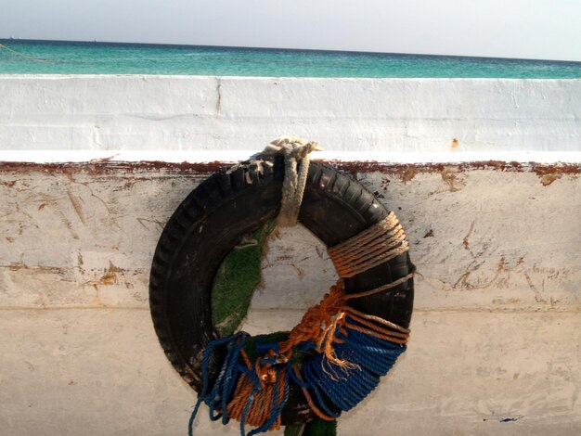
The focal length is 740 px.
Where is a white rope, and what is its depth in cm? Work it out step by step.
Location: (291, 173)
Edge pixels: (290, 226), (292, 136)
Span in pixels = √((292 − 290)² + (226 − 136)²) = 90 px
Actual span ≈ 20.5 cm
Distance = focal length × actual span / span in pixels = 740 × 20.5 / 90 = 168.6 cm
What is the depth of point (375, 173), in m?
1.806
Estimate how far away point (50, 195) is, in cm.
180.2
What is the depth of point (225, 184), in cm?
168.3
